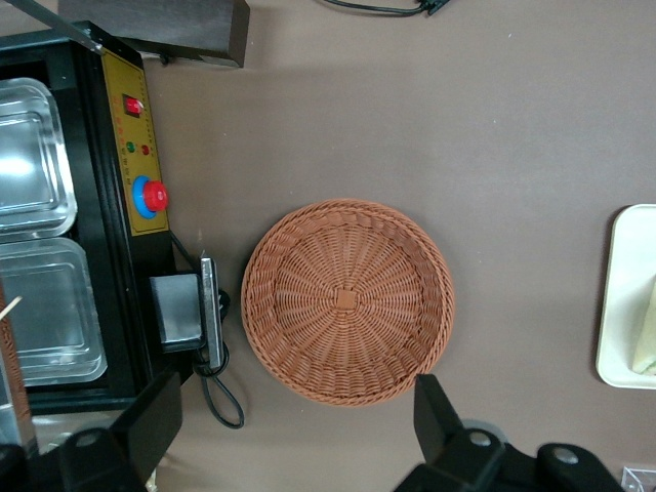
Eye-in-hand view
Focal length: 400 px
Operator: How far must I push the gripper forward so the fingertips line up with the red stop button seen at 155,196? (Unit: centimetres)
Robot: 37.9 centimeters
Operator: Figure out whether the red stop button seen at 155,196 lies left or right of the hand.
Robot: left
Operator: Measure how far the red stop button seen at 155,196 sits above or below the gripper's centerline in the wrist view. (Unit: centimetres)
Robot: up by 6.4 centimeters
